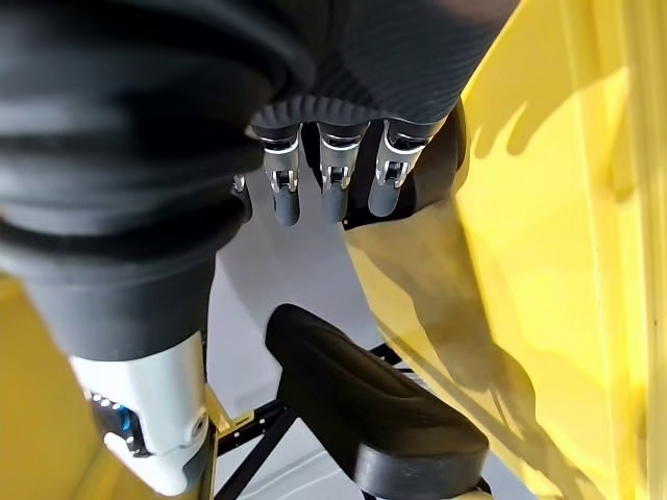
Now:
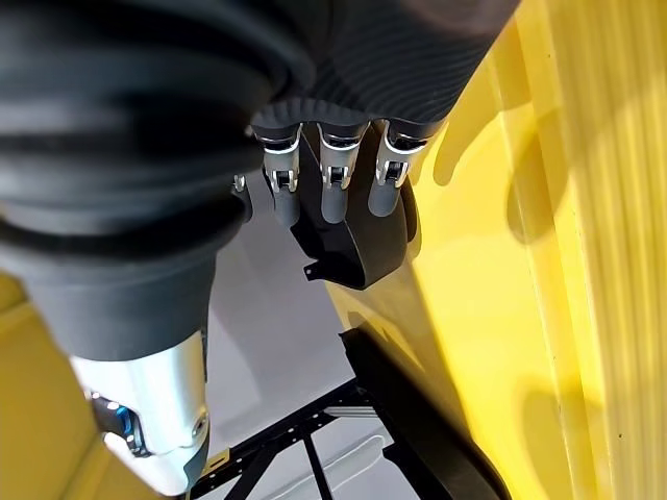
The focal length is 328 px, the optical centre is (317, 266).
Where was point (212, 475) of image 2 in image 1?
[236, 434]
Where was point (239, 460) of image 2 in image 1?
[262, 421]
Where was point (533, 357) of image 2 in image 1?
[583, 267]
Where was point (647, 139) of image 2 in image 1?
out of view
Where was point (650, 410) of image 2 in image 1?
out of view
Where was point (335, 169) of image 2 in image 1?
on the gripper
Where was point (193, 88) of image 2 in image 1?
on the gripper
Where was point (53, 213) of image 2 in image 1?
on the gripper
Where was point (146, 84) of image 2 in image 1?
on the gripper
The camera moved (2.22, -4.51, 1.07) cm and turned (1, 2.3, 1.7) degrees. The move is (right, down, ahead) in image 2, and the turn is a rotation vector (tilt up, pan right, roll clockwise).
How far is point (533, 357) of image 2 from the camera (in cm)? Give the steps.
In image 1: (583, 267)
Lens distortion: small
Without the rotation = (583, 267) rotated by (-1, -2.3, -1.7) degrees = (562, 265)
Parallax in y = 265 - 357 = -92 px
Pixels from centre = 265 - 266 = -1 px
Depth = (focal length · move down - pixels from centre · move ahead) / parallax = (328 · (-4.51) - (-1) · 1.07) / (-92) = (-1479.28 - (-1.07)) / (-92) = -1478.21 / (-92) = 16.1 cm
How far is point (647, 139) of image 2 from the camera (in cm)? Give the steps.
In image 1: out of view, so can't triangulate
Depth ≈ 9.9 cm
